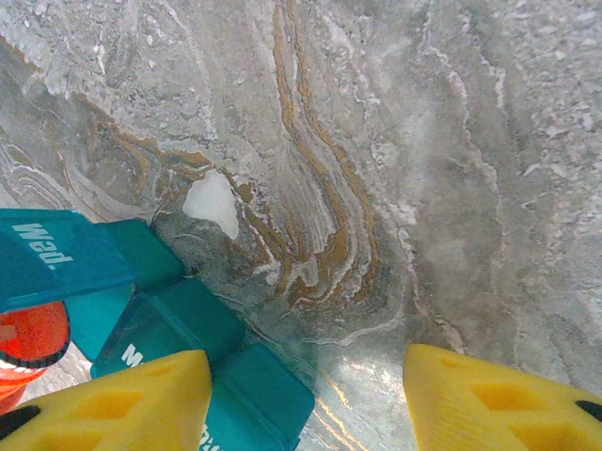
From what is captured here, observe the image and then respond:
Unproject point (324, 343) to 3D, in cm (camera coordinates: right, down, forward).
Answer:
(0.7, 3.4, 10.5)

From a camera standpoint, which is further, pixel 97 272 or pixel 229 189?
pixel 229 189

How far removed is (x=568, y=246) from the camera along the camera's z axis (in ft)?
0.257

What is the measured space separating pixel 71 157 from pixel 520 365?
0.156 metres

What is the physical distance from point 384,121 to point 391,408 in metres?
0.076

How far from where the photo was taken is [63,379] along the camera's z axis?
15.8 centimetres

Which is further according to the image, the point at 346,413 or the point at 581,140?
the point at 346,413

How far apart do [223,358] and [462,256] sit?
67 millimetres

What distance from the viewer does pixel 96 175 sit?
13.1 cm

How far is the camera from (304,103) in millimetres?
97

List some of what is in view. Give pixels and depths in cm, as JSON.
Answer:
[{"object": "containers", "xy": [179, 324], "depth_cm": 9.7}]

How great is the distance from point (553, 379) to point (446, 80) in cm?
7.3

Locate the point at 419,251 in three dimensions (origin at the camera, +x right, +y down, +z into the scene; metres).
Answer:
(0.029, 0.006, 0.091)

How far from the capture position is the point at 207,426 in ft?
0.313

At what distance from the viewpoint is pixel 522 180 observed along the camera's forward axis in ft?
0.262

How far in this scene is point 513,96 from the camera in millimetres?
78

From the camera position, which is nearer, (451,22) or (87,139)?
(451,22)

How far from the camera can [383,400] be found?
10.1 centimetres
